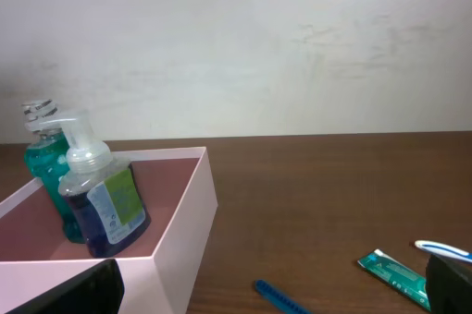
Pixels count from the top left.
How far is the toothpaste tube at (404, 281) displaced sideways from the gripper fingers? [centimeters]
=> 12.8 cm to the right.
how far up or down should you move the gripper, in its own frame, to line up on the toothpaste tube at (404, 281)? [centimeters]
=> 14.2 cm down.
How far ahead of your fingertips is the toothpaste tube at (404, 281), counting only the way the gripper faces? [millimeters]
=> Roughly 136 mm.
